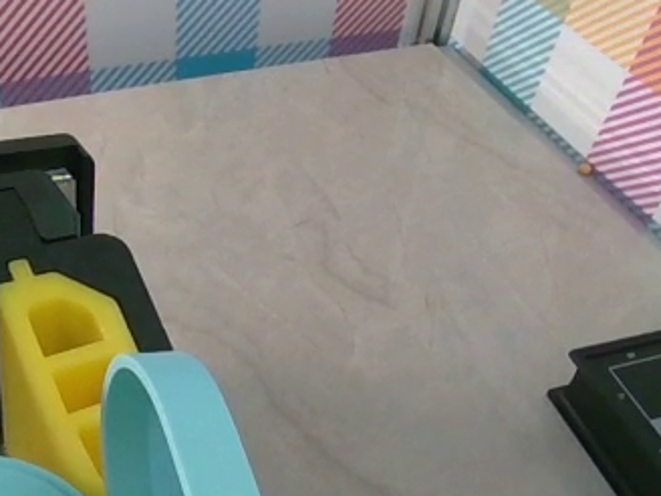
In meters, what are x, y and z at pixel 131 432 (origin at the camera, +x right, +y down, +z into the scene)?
(-0.027, 0.025, 0.102)

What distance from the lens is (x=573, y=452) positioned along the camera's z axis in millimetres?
488

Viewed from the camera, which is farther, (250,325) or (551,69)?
(551,69)

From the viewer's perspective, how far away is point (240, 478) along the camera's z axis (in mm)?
79

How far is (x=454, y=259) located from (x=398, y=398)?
5.83 inches

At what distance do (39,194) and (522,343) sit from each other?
45.4cm

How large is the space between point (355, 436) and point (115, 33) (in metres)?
0.476

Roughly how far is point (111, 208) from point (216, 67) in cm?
28.3

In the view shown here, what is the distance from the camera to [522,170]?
2.340 ft

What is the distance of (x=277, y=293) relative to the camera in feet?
1.822

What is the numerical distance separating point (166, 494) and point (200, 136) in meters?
0.603

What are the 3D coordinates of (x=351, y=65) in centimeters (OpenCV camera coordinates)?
(1.9, -17.9, 81.3)

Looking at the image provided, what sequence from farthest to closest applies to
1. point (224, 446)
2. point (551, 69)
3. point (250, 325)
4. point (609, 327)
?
point (551, 69) → point (609, 327) → point (250, 325) → point (224, 446)

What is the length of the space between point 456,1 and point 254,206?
39.8 cm

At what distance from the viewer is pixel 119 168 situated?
0.637 meters

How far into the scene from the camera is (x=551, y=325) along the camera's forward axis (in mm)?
571

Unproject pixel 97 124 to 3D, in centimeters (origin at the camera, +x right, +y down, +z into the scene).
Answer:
(-20.0, -10.6, 67.8)

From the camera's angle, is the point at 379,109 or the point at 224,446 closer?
the point at 224,446

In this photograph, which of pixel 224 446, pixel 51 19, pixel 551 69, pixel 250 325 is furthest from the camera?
pixel 551 69

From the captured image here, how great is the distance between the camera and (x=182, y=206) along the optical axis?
610 mm

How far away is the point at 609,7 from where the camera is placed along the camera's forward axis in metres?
0.708

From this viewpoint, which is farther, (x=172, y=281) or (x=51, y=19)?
(x=51, y=19)

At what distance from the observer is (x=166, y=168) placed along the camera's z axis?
2.116ft
